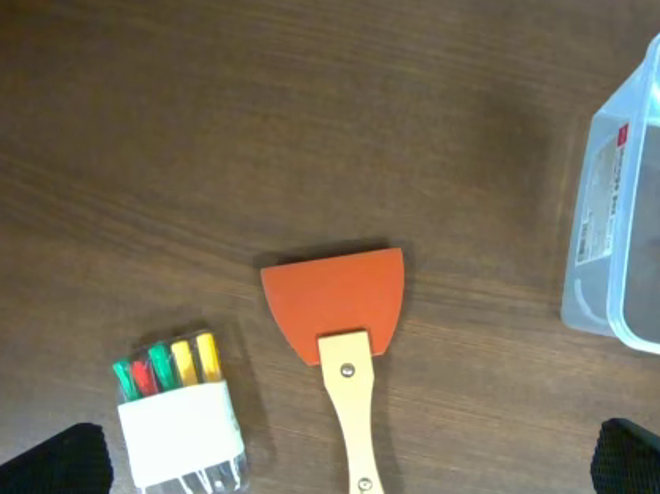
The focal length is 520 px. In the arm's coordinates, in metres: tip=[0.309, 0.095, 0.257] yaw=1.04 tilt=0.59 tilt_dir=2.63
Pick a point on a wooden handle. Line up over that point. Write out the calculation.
Wooden handle: pixel (345, 351)
Where the gripper would land: (356, 368)
Offset right in the picture: about -0.008 m
Offset up in the picture: about 0.012 m
Picture right, in the arm's axes = (cos(yaw), sin(yaw)) = (cos(1.04), sin(1.04)) = (0.506, 0.862)
Picture up, in the arm's axes = (-sin(yaw), cos(yaw)) = (-0.862, 0.506)
Move = offset right * picture right + offset up * picture up = -0.008 * (0.506, 0.862) + 0.012 * (-0.862, 0.506) = (-0.014, -0.001) m
Goal = tip + move = (0.309, 0.095) + (-0.014, -0.001) = (0.295, 0.094) m
Length of the move = sqrt((-0.014)^2 + (-0.001)^2) = 0.014 m
Lined up before moving (within 0.02 m)? 0.014 < 0.02, so yes
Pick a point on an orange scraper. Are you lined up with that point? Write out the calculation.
Orange scraper: pixel (333, 297)
Where the gripper would land: (356, 368)
Offset right in the picture: about -0.016 m
Offset up in the picture: about 0.047 m
Picture right, in the arm's axes = (cos(yaw), sin(yaw)) = (cos(1.04), sin(1.04)) = (0.506, 0.862)
Picture up, in the arm's axes = (-sin(yaw), cos(yaw)) = (-0.862, 0.506)
Move = offset right * picture right + offset up * picture up = -0.016 * (0.506, 0.862) + 0.047 * (-0.862, 0.506) = (-0.049, 0.010) m
Goal = tip + move = (0.309, 0.095) + (-0.049, 0.010) = (0.260, 0.105) m
Length of the move = sqrt((-0.049)^2 + 0.010^2) = 0.050 m
Lined up (within 0.02 m)? 0.050 >= 0.02, so no
